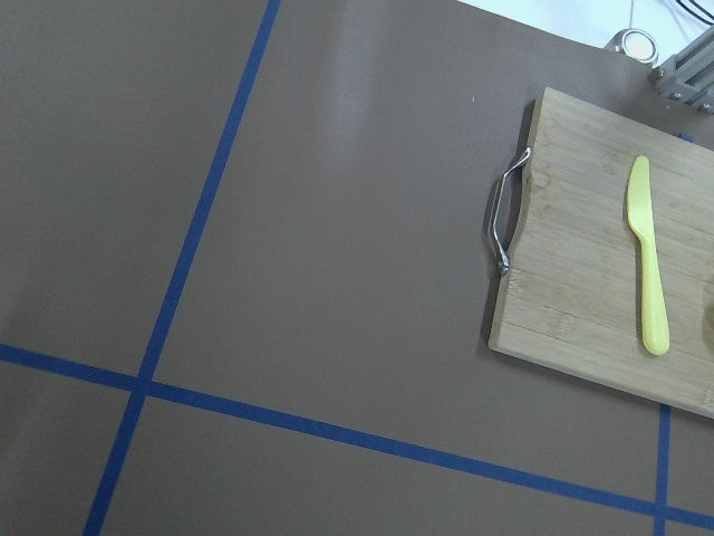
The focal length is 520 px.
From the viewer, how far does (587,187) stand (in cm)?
44.1

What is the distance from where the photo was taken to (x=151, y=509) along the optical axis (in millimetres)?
334

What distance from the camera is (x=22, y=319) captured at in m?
0.347

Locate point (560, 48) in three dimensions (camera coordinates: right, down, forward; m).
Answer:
(0.193, -0.211, 0.491)

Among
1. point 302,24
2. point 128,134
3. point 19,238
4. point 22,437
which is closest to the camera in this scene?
point 22,437

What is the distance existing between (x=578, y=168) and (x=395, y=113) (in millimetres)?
163

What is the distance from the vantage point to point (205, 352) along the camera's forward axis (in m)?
0.364

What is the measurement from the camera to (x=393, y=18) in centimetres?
46.4

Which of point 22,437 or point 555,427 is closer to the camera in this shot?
point 22,437

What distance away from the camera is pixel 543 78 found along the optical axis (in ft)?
1.571

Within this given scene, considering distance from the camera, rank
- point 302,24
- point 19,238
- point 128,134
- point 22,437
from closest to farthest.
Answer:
point 22,437, point 19,238, point 128,134, point 302,24

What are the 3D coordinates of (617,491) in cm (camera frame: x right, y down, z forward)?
(19.9, 16.9, 39.6)

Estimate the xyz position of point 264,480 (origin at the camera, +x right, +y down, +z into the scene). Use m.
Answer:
(-0.063, 0.142, 0.351)

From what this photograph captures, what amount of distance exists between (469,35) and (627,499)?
0.412 metres

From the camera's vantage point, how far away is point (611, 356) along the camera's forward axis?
0.407 m

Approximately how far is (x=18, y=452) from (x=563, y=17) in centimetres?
70.5

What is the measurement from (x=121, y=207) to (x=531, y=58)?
38.1cm

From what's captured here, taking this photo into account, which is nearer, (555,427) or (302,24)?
(555,427)

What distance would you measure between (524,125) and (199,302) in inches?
12.44

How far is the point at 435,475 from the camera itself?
373mm

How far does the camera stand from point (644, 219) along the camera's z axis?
1.439ft

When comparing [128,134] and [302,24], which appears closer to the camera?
[128,134]

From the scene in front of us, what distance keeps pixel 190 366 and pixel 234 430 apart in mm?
54
